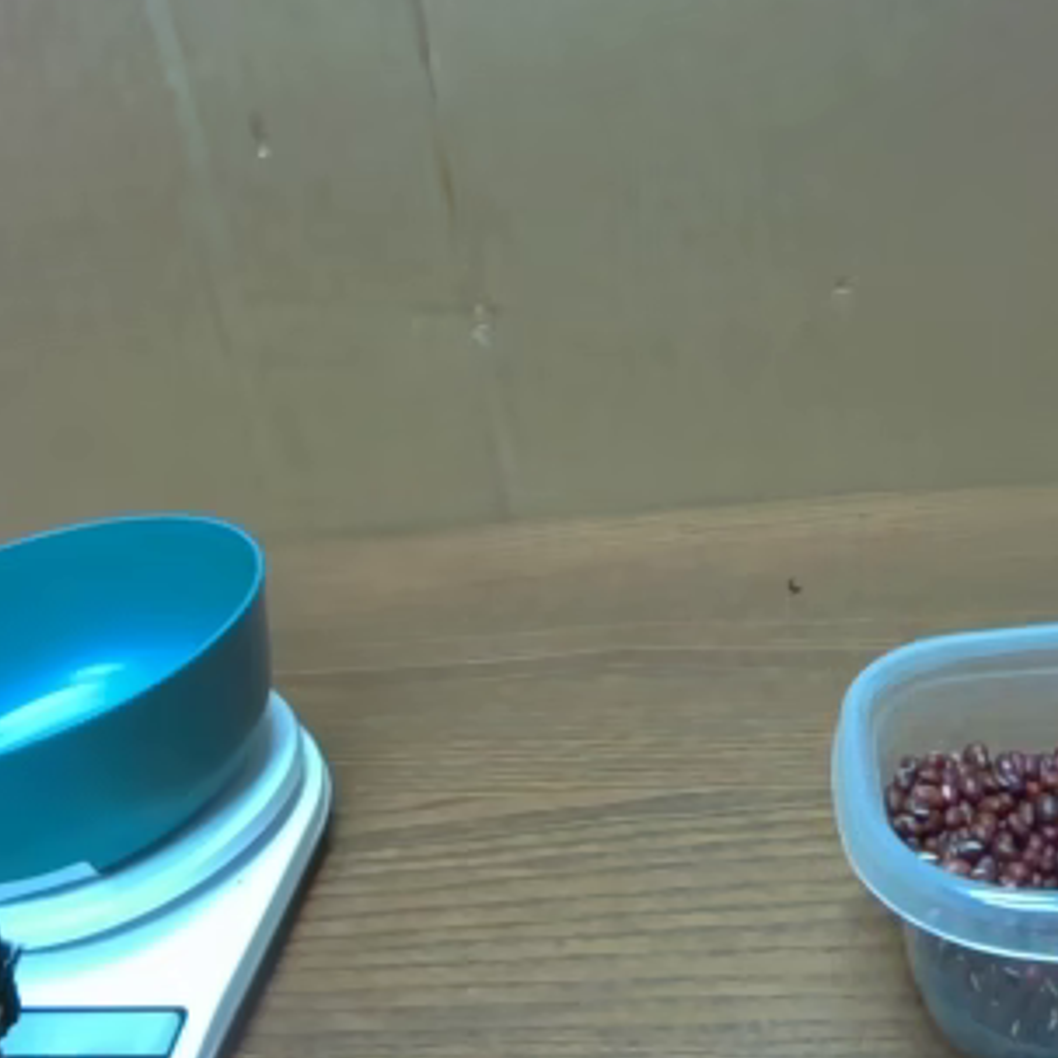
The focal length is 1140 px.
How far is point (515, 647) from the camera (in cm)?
52.0
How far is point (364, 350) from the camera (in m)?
0.628
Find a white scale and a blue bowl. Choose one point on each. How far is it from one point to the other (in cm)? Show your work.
White scale: at (148, 941), depth ≈ 34.5 cm
Blue bowl: at (64, 661), depth ≈ 44.6 cm
Offset across the image ≈ 10.4 cm
Depth offset = 44.6 - 34.5 = 10.1 cm
Straight-line distance = sqrt(offset across the image^2 + depth offset^2) = sqrt(10.4^2 + 10.1^2) = 14.5 cm
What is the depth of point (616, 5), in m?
0.534
